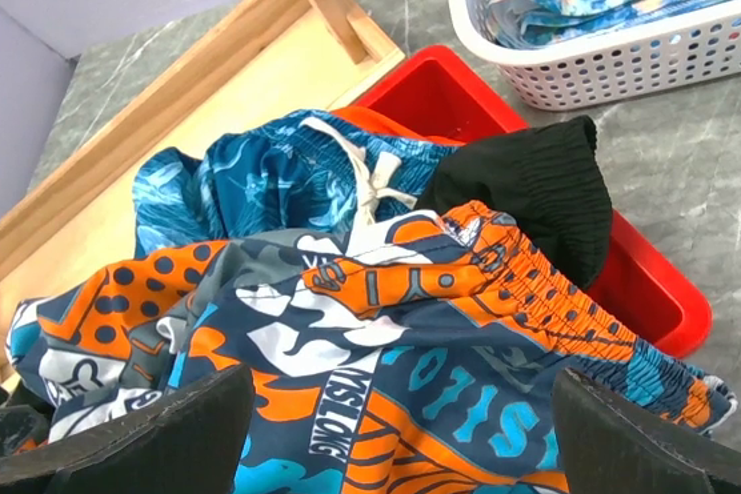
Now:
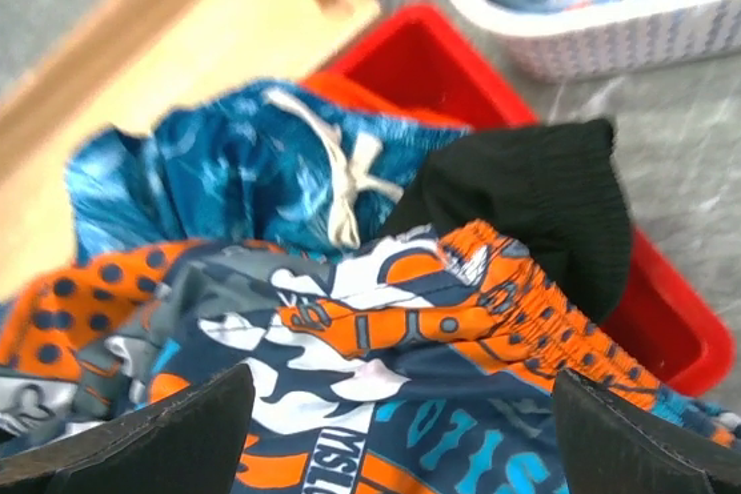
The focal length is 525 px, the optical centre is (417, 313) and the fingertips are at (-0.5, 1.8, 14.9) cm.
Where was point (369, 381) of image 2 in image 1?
[377, 329]
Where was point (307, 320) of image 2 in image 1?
[325, 279]
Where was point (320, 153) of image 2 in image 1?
[347, 167]
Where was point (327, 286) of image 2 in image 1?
[343, 247]
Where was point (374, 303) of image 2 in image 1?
[381, 259]
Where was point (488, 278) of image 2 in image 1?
[480, 241]
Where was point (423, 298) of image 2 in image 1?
[423, 256]
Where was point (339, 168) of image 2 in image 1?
[362, 179]
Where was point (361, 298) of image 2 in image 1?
[371, 256]
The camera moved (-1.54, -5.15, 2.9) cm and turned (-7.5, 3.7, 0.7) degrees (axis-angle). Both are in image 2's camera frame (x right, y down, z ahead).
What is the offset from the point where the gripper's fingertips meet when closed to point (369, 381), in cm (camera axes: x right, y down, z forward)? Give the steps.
Match in image 1: (377, 329)
Lens distortion: small
With the camera's turn undone = (377, 329) rotated by (7.5, -3.7, -0.7) degrees = (342, 261)
Shift in y = 261 - 381 = -120 px
Pixels from centre = 261 - 313 = -52 px
Depth = (focal length * move down - pixels from centre * move ahead) / shift = (525 * (-5.15) - (-52) * 2.9) / (-120) = (-2703.75 - (-150.8)) / (-120) = -2552.95 / (-120) = 21.3 cm
Right of the camera = (x - centre x) * depth / focal length = (369 - 417) * 21.3 / 525 = -1.9 cm
Down from the camera = (y - centre y) * depth / focal length = (381 - 313) * 21.3 / 525 = 2.8 cm
From the fingertips = (right, down, depth) - fingertips = (-1.9, 2.8, 21.3) - (-0.5, 1.8, 14.9) = (-1.4, 1.0, 6.4) cm
Would the fingertips close on that exact spot? no
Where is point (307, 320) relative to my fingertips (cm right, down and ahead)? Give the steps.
Match in image 1: (325, 279)
Lens distortion: small
With the camera's turn undone = (325, 279) rotated by (7.5, -3.7, -0.7) degrees = (287, 209)
Shift in y = 209 - 320 = -111 px
Pixels from centre = 209 - 313 = -104 px
Depth = (focal length * move down - pixels from centre * move ahead) / shift = (525 * (-5.15) - (-104) * 2.9) / (-111) = (-2703.75 - (-301.6)) / (-111) = -2402.15 / (-111) = 21.6 cm
Right of the camera = (x - centre x) * depth / focal length = (307 - 417) * 21.6 / 525 = -4.5 cm
Down from the camera = (y - centre y) * depth / focal length = (320 - 313) * 21.6 / 525 = 0.3 cm
From the fingertips = (right, down, depth) - fingertips = (-4.5, 0.3, 21.6) - (-0.5, 1.8, 14.9) = (-4.0, -1.5, 6.7) cm
Would the fingertips close on that exact spot? no
